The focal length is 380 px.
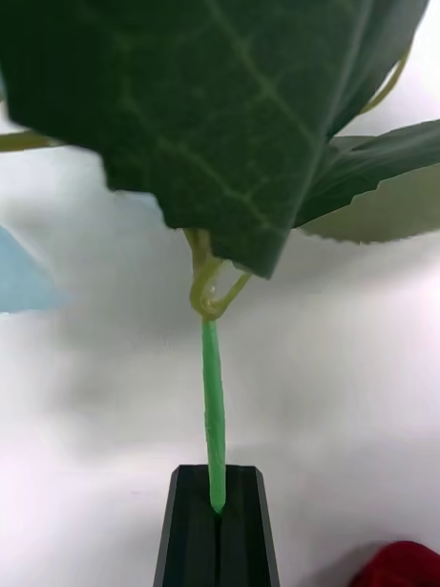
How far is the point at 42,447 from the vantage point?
5.07 inches

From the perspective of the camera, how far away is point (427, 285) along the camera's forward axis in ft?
0.480

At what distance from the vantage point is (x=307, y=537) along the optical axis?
0.460ft

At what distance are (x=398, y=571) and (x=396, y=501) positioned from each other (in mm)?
24

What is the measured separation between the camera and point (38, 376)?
0.129 meters

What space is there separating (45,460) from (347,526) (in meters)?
0.114

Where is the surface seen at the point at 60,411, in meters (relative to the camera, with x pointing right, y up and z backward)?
(-0.055, -0.041, -0.130)

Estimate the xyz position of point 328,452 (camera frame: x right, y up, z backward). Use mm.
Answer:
(41, -60, -141)

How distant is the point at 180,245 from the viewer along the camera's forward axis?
0.135 metres

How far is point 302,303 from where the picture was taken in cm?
14.0

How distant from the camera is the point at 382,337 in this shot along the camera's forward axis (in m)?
0.144

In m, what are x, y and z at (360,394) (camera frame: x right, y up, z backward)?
(0.054, -0.039, -0.143)

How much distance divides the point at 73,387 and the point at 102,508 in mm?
44

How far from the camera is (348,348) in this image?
14.2cm

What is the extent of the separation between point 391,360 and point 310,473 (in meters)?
0.053

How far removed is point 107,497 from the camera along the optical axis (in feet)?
0.431

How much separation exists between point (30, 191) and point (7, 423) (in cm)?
8.0

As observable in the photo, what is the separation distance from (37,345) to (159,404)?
0.154ft
